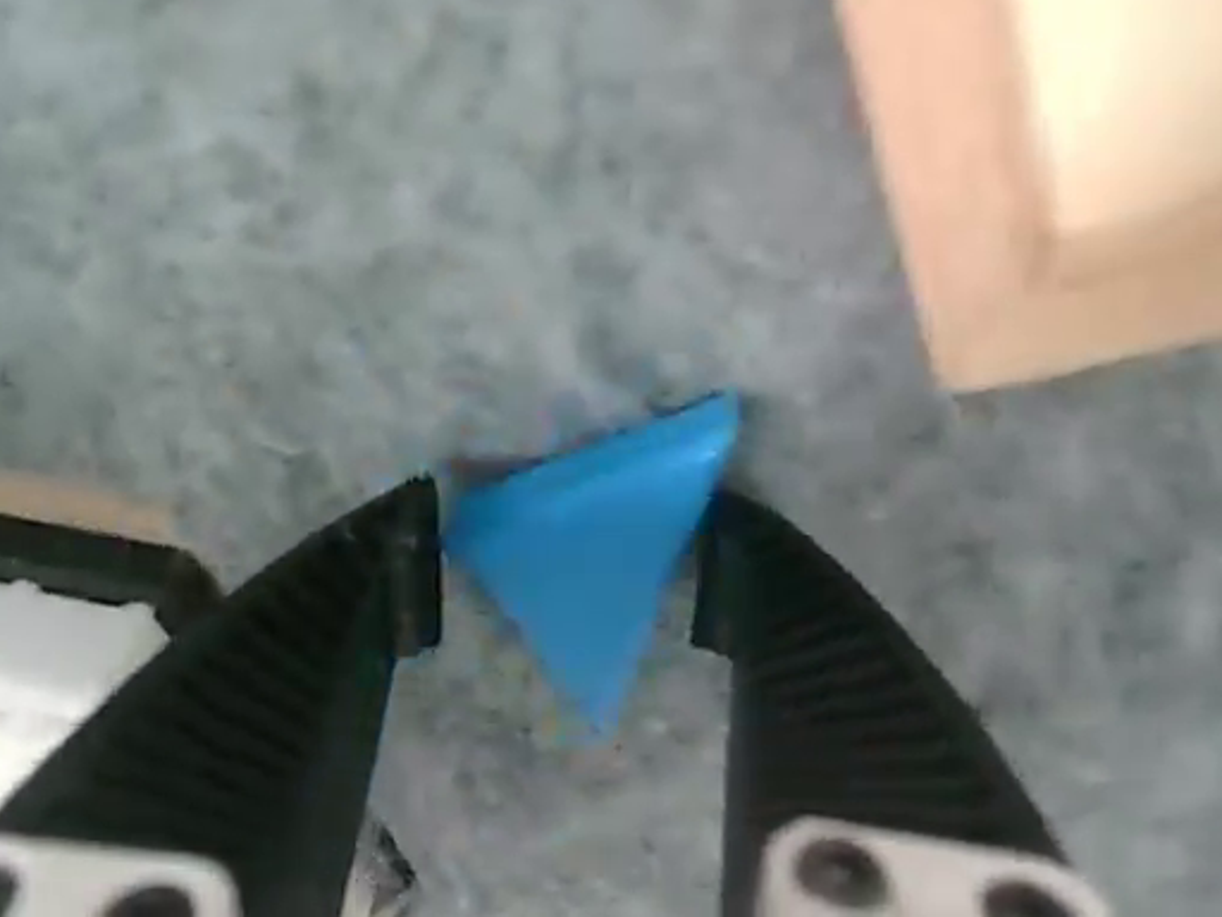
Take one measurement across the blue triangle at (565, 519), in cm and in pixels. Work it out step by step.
Physical size ≈ 2.2 cm
Edge pixels: (485, 484), (673, 566)
Size in the image = sqrt((673 - 485)^2 + (566 - 484)^2) = 205 px
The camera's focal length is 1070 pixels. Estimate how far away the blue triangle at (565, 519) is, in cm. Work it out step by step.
Depth = focal length * physical size / size in the image = 1070 * 2.2 / 205 = 11.5 cm
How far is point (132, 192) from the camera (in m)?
0.107
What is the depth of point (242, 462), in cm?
12.5
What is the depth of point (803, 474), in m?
0.115
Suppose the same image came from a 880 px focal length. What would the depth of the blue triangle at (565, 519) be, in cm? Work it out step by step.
Depth = focal length * physical size / size in the image = 880 * 2.2 / 205 = 9.4 cm
